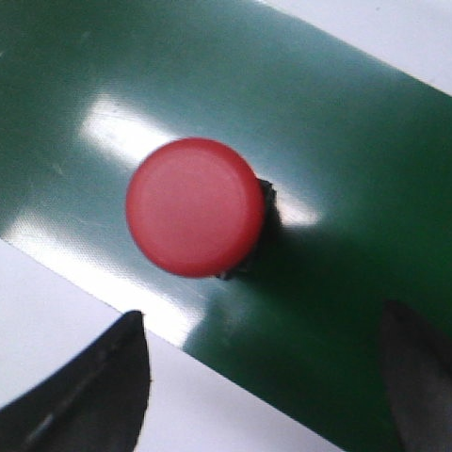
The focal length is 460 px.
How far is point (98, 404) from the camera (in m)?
0.084
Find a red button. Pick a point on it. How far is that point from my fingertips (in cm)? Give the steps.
Where the fingertips would meet: pixel (270, 342), depth ~ 11.7 cm
Red button: pixel (196, 198), depth ~ 10.7 cm
Ahead = object depth - fingertip depth = 10.7 - 11.7 = -1.0 cm
Right of the fingertips ~ -1.7 cm
Down from the fingertips ~ -3.6 cm
Total distance = sqrt(ahead**2 + right**2 + down**2) = sqrt((-1.0)**2 + (-1.7)**2 + (-3.6)**2) = 4.1 cm
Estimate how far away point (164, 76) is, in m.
0.204
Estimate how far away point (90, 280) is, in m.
0.201
